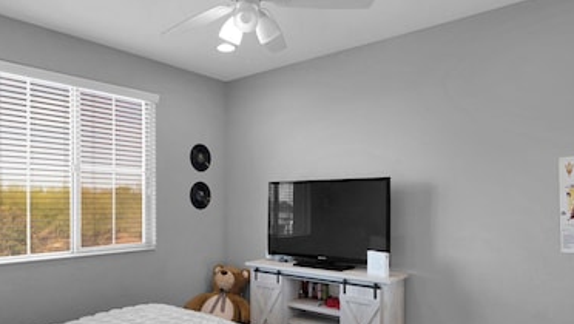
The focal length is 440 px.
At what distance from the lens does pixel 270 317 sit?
389 centimetres

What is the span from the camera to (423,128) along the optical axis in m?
3.66

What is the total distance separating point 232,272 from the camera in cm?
433

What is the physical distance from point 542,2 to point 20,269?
4.12 meters

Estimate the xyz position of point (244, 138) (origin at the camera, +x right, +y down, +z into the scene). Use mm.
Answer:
(-476, -247, 4769)

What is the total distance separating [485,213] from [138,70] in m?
3.16

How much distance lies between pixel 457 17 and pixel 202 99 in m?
2.49

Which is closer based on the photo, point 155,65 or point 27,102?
point 27,102

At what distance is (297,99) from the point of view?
4.41 metres

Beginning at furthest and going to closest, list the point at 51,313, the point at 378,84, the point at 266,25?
the point at 378,84 > the point at 51,313 > the point at 266,25

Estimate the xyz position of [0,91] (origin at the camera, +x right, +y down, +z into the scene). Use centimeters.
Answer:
(-213, -52, 313)

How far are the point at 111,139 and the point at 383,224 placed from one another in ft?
8.07

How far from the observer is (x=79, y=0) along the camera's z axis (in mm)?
2952

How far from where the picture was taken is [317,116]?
4257mm

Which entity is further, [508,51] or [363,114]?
[363,114]

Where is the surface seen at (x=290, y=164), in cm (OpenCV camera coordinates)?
(2, 3, 440)

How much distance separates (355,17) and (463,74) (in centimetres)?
91

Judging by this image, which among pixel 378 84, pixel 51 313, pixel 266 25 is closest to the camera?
pixel 266 25

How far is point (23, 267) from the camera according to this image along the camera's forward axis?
309 cm

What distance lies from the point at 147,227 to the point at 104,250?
0.53 m

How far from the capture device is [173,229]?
4.25m

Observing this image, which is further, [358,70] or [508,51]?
[358,70]

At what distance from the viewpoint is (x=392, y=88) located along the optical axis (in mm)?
3829
